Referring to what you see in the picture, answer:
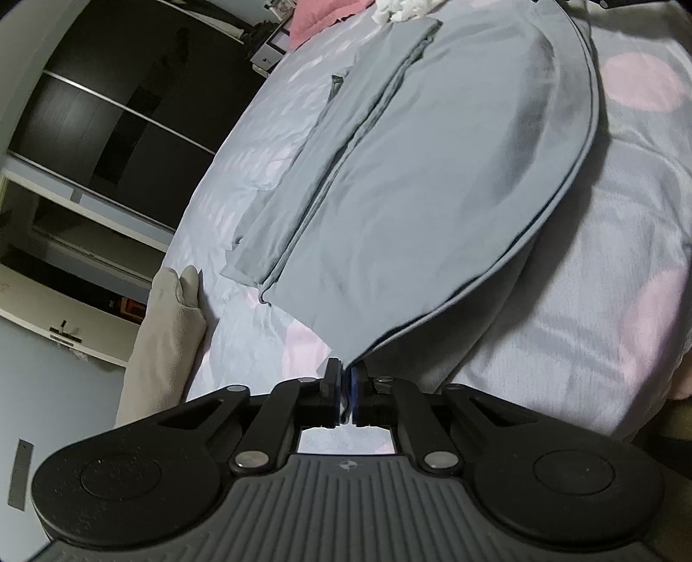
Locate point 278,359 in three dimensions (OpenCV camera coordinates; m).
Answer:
(-0.067, 0.065, 0.291)

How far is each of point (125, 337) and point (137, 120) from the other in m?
1.634

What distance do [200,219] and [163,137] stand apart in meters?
1.604

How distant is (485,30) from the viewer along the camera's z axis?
0.772 feet

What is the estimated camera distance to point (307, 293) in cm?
27.2

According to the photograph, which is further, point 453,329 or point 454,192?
point 454,192

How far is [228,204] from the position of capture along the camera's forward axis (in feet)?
2.274

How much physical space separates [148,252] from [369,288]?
12.639 ft

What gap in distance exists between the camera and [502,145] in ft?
0.544

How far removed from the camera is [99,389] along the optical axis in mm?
1576

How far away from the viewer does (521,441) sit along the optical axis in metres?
0.061

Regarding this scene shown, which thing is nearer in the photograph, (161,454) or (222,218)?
(161,454)

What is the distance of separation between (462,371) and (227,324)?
33.8 centimetres

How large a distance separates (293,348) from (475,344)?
0.552 feet

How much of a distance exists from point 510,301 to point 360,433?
123mm

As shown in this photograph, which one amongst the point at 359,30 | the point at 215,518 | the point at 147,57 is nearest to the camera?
the point at 215,518

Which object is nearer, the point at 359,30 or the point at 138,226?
the point at 359,30

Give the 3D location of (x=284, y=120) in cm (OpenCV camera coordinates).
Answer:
(-14.9, -37.9, 64.6)

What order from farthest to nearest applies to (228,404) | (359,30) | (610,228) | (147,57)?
(147,57)
(359,30)
(610,228)
(228,404)

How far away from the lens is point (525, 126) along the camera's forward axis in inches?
6.30

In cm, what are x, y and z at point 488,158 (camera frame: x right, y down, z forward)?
(8.4, -7.9, 17.2)

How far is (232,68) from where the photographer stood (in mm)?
1920

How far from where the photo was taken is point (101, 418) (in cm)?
140.4
